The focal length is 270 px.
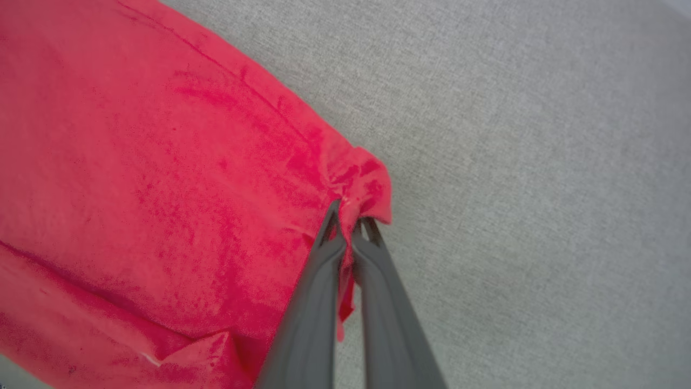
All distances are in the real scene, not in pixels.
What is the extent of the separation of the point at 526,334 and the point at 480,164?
0.357 ft

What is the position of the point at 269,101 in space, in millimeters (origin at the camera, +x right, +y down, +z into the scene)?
(-43, -52, 154)

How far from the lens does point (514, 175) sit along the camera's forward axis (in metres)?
0.161

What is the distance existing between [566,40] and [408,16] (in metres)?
0.111

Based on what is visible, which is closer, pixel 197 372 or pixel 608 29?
pixel 197 372

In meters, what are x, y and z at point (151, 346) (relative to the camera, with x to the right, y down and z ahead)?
(-0.106, 0.085, 0.142)

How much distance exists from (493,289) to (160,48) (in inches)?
9.72

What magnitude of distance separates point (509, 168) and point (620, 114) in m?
0.094

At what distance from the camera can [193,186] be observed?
153 mm

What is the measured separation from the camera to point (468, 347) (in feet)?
0.514

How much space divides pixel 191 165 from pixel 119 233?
0.189 feet

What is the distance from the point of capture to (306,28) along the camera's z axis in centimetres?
16.0

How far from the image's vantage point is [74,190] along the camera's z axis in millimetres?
149

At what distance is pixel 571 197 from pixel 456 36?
0.126 metres

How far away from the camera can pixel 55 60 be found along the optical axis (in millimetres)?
151

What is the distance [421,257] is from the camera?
6.14 inches

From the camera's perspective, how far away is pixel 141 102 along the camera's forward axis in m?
0.153

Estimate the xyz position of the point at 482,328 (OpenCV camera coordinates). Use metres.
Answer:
(0.084, 0.082, 0.157)

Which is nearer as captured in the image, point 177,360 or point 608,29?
point 177,360

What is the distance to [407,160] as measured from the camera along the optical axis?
15.8cm
